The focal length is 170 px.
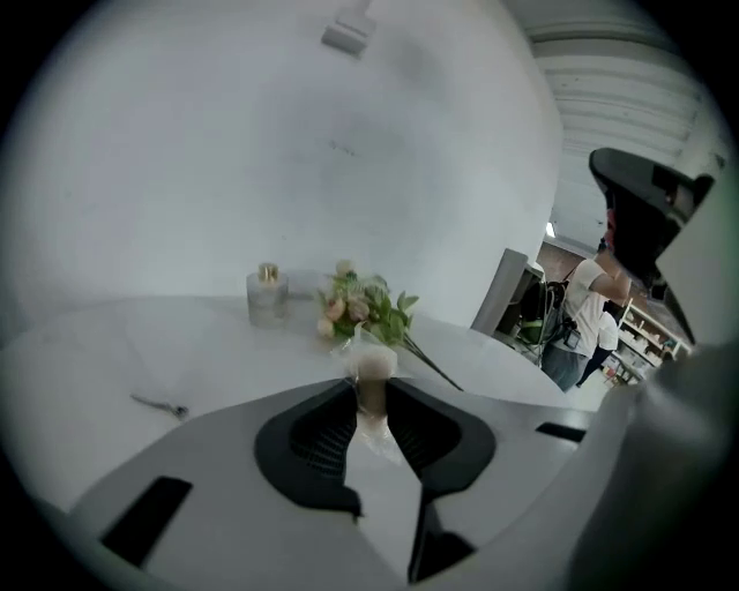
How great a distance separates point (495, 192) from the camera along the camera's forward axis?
1.821ft

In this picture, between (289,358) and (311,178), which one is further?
(311,178)

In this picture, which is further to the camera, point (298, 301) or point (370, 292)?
point (298, 301)

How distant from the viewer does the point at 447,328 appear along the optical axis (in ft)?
1.35

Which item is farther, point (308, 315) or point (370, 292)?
point (308, 315)

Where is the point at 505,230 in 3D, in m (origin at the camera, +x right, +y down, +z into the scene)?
(0.677, -0.326, 0.718)

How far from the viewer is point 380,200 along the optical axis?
0.36 metres

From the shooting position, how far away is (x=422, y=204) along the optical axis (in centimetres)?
42.4

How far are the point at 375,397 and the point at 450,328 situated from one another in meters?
0.38

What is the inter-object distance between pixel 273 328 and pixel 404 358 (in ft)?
0.74

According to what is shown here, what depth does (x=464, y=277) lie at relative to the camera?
69.2 centimetres

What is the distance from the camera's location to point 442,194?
0.44 meters

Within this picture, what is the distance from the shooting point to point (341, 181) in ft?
1.01

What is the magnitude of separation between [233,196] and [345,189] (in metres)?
0.21

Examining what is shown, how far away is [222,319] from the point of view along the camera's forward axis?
0.24 metres

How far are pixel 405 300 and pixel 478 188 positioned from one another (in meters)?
0.53

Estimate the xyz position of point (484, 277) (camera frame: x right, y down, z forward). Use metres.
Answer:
(0.582, -0.089, 0.796)
